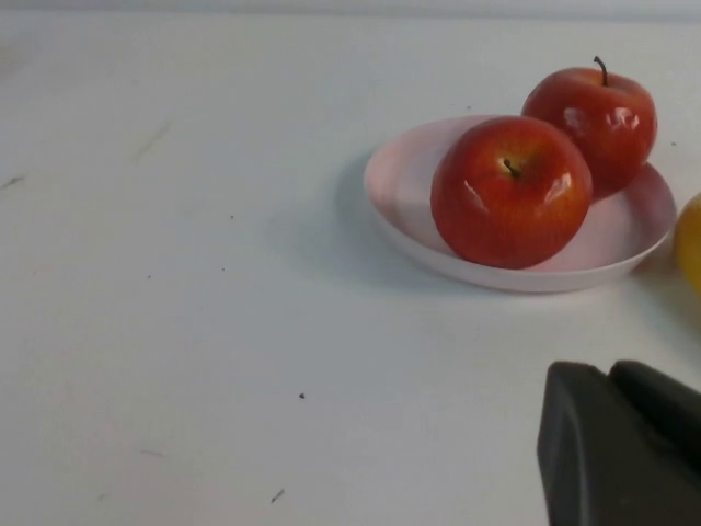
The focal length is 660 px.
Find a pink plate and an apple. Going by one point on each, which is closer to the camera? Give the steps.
Pink plate: pixel (627, 225), depth ≈ 38.2 cm
Apple: pixel (512, 183), depth ≈ 31.5 cm
Comparison: 31.5 < 38.2
Answer: apple
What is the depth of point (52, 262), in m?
0.381
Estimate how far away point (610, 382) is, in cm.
10.2
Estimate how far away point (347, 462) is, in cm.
26.3
